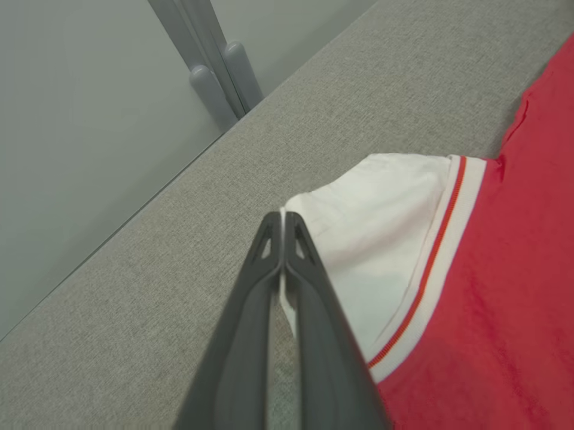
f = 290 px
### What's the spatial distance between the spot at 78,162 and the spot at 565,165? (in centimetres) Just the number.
54.7

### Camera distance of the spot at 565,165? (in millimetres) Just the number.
181

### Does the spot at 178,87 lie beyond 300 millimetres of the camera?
Yep.

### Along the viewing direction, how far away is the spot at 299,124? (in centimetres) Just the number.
24.3

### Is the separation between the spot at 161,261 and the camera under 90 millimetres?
Nope.

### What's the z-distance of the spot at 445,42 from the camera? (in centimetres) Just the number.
24.9

